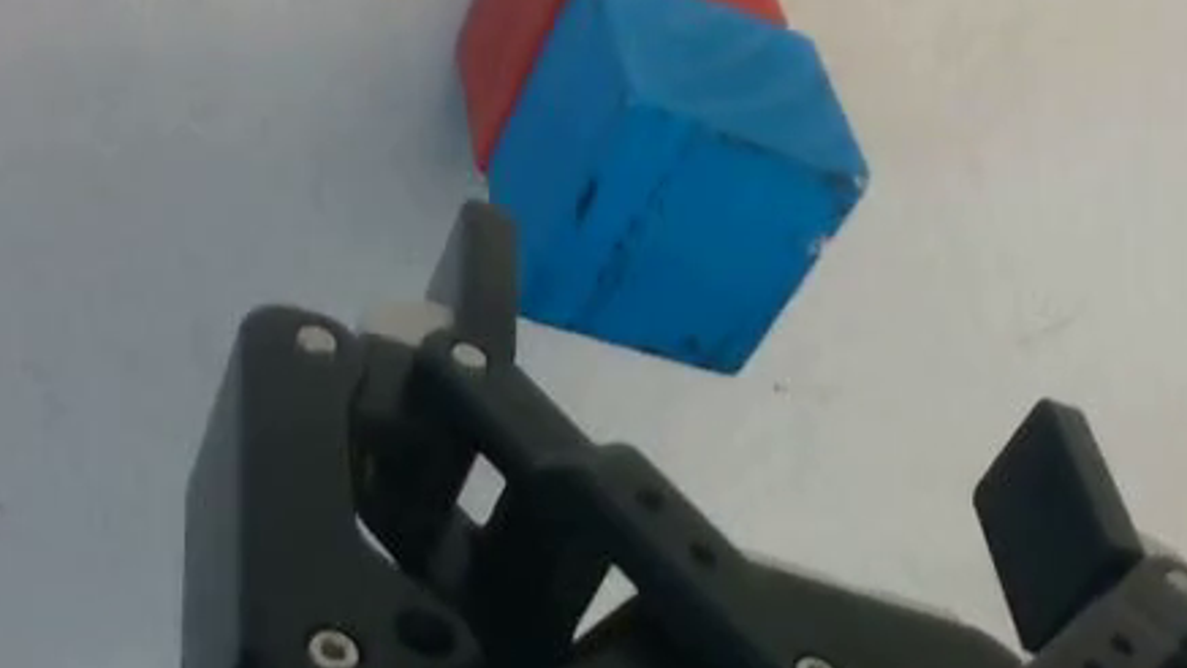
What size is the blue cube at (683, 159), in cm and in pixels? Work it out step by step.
Real size ≈ 6.5 cm
Edge pixels: (608, 341), (743, 15)
Size in the image = √((743 − 608)² + (341 − 15)²) = 353 px
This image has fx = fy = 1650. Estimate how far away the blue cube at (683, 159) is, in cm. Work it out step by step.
Depth = focal length × real size / size in the image = 1650 × 6.5 / 353 = 30.4 cm
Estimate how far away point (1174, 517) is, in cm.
51.8
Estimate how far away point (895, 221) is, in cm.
42.2
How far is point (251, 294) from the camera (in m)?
0.414
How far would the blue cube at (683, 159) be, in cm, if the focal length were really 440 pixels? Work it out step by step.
Depth = focal length × real size / size in the image = 440 × 6.5 / 353 = 8.1 cm
